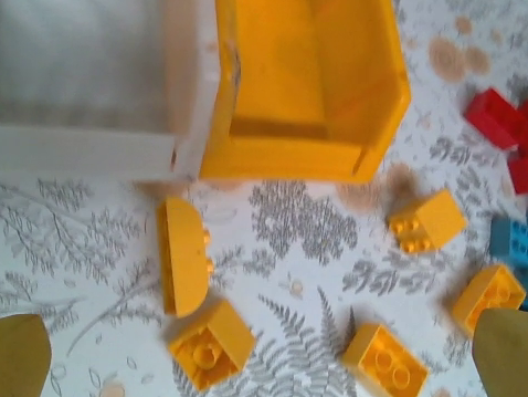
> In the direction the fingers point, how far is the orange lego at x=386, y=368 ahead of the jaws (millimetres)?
~118 mm
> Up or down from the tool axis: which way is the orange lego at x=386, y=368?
Down
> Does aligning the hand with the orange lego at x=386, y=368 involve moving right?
Yes
